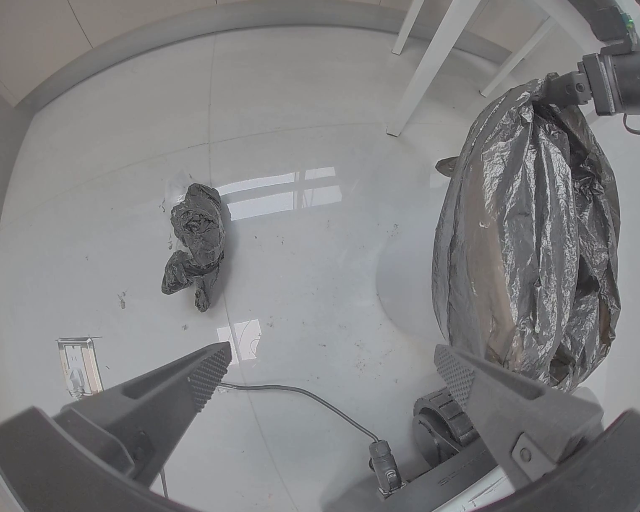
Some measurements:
The point at column 134, row 216 from the point at column 248, row 385, distance? Give it in cm.
Answer:
34.3 cm
Roughly how far is the point at column 307, row 229 from the point at column 350, row 197 in the actual scene? Give it in cm.
Answer:
9.6 cm
What's the camera depth reading for the point at column 385, row 398? Give it in cm.
Answer:
31.2 cm
What's the z-distance of the point at column 252, row 88 from the camera? Give it in cm.
Answer:
38.5 cm
